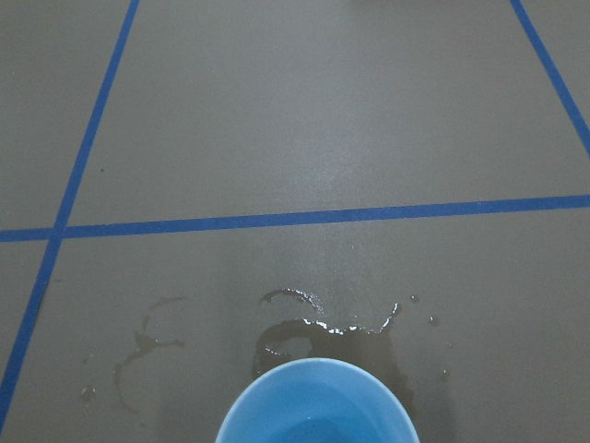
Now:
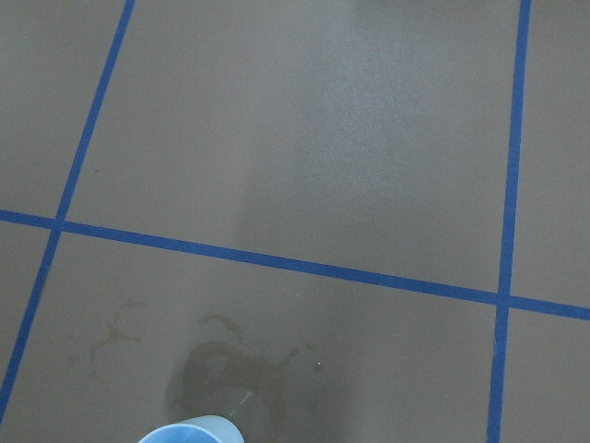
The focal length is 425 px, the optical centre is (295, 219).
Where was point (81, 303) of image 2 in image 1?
[95, 315]
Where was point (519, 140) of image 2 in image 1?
[552, 62]
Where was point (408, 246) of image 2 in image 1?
[486, 169]
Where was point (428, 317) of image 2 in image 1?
[542, 234]
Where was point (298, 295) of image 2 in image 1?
[378, 245]
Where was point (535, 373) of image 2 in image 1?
out of view
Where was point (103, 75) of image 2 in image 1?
[103, 87]
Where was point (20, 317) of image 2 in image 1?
[8, 351]
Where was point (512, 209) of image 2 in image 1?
[577, 115]
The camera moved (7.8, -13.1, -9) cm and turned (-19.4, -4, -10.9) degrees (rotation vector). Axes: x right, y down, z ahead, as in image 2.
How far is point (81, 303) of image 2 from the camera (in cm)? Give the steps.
Same point in image 1: (95, 315)
Lens distortion: small
Without the rotation = (95, 315) rotated by (19.4, 4, 10.9) degrees = (130, 134)
Parallax in y = 134 − 303 = -169 px
Pixels from centre = 134 − 219 = -85 px
Depth = (focal length × move down − pixels from centre × move ahead) / parallax = (425 × (-13.1) − (-85) × (-9)) / (-169) = (-5567.5 − 765) / (-169) = -6332.5 / (-169) = 37.5 cm
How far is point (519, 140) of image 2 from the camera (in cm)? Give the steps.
Same point in image 1: (552, 62)
Lens distortion: small
Without the rotation = (552, 62) rotated by (19.4, 4, 10.9) degrees = (699, -73)
Parallax in y = -73 − 140 = -213 px
Pixels from centre = -73 − 219 = -292 px
Depth = (focal length × move down − pixels from centre × move ahead) / parallax = (425 × (-13.1) − (-292) × (-9)) / (-213) = (-5567.5 − 2628) / (-213) = -8195.5 / (-213) = 38.5 cm
